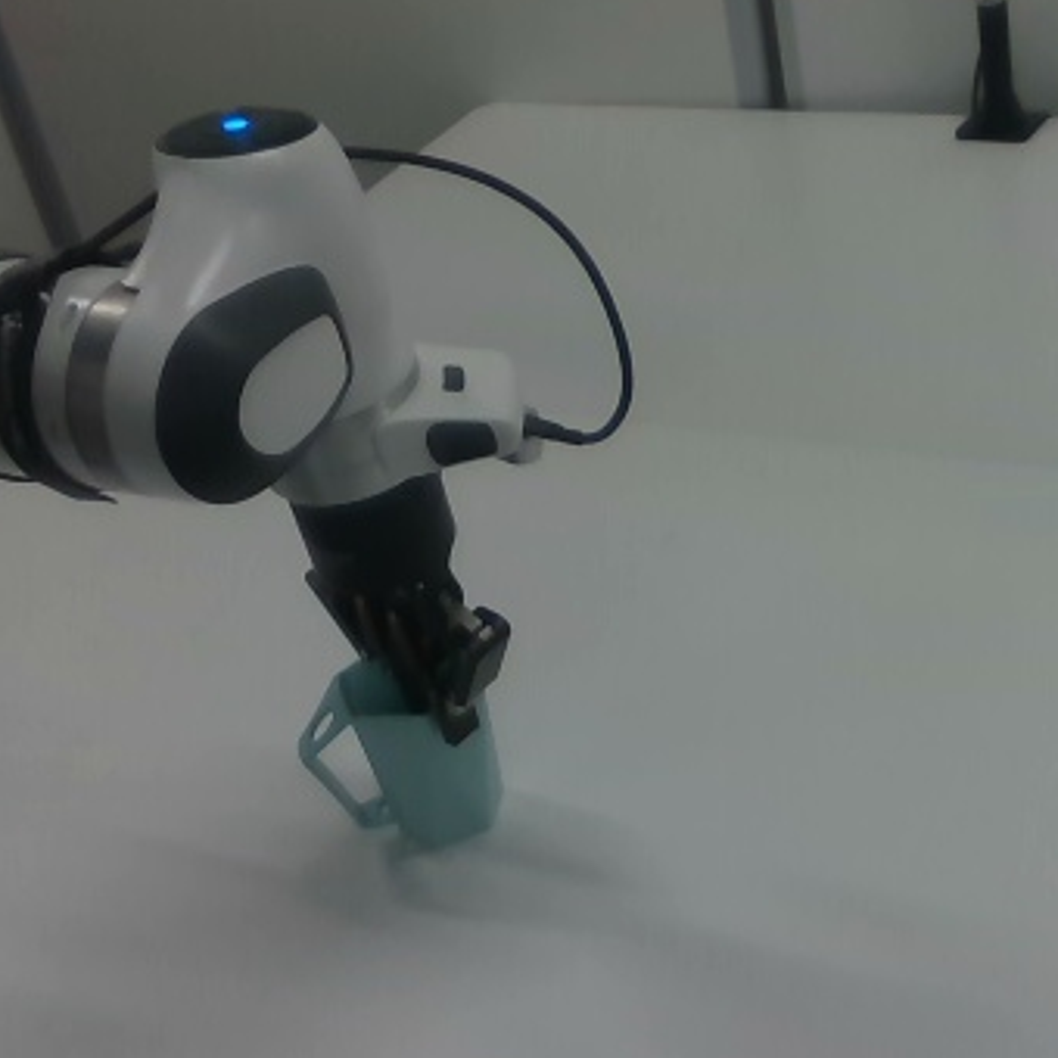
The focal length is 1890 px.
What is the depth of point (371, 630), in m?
0.987
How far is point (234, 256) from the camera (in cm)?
77.9
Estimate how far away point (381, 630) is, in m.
0.989
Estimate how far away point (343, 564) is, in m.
0.920
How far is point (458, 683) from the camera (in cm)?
96.7
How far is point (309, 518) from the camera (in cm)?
90.8
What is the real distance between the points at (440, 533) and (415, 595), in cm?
3.5
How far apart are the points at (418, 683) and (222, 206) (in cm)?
32.7
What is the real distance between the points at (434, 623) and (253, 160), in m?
0.264
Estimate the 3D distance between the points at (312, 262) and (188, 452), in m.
0.106
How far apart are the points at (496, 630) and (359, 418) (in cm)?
14.0
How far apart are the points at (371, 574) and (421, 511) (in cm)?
3.9
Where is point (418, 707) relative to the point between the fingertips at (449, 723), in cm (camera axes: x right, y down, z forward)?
-1.6, -0.9, -0.4
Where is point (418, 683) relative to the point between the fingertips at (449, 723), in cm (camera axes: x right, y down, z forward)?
-1.6, -2.3, -1.0
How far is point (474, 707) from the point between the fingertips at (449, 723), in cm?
3.2
